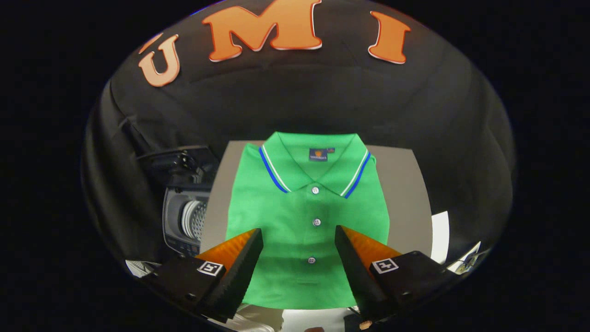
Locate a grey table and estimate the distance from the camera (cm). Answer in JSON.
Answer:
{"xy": [405, 193], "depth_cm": 24.2}

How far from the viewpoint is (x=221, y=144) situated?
0.776m

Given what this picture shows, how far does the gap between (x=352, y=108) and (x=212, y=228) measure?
0.654m

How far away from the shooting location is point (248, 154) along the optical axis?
11.63 inches

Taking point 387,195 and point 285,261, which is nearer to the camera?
point 285,261

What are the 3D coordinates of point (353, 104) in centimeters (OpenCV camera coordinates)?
(22.6, -31.6, 53.4)

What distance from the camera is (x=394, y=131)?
0.640 meters

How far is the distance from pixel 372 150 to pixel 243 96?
0.526 metres

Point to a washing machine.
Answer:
[184, 217]

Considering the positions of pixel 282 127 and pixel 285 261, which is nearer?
pixel 285 261

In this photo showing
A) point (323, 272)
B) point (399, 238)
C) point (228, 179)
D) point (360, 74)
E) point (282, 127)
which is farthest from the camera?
point (282, 127)

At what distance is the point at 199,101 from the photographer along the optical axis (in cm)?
50.1

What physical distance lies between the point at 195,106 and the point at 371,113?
804mm

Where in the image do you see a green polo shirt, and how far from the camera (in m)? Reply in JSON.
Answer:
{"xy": [307, 240], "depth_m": 0.191}

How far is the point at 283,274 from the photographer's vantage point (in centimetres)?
15.6

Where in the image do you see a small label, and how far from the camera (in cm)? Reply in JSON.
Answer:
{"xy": [318, 155], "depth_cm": 29.7}

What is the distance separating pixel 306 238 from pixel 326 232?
30 millimetres

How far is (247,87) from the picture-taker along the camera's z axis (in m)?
0.470

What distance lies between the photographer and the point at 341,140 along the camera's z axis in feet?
1.046

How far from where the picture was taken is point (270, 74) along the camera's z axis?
424mm

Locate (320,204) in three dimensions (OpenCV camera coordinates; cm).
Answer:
(3.3, 5.6, 22.6)
